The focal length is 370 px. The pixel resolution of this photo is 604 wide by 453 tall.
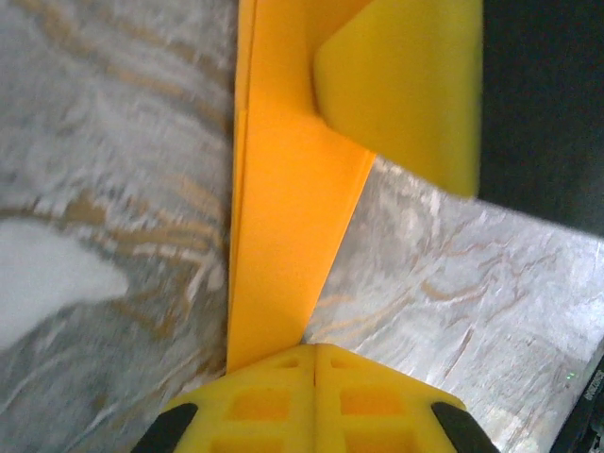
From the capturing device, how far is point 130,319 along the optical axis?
6.4cm

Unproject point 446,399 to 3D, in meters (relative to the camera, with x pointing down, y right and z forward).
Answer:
(0.030, 0.024, 0.064)

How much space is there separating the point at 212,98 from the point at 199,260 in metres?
0.03

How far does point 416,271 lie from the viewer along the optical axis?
4.70 inches

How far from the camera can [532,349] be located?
0.714 feet

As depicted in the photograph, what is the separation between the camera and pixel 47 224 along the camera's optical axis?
0.175ft

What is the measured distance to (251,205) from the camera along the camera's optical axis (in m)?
0.07

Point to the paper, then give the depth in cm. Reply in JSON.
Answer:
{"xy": [282, 217], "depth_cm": 8.1}

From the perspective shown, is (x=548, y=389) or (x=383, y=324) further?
(x=548, y=389)

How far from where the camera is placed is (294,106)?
0.248 feet

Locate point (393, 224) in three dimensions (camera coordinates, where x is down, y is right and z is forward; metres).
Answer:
(-0.001, 0.025, 0.106)

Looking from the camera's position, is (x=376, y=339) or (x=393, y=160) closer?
(x=393, y=160)

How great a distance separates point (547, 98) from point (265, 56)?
1.86 inches

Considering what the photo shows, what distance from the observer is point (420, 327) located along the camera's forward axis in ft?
0.42

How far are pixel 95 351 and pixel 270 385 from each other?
0.102 ft

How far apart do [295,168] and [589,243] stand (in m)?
0.27

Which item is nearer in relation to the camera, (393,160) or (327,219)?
(393,160)

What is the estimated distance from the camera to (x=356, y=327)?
105 millimetres
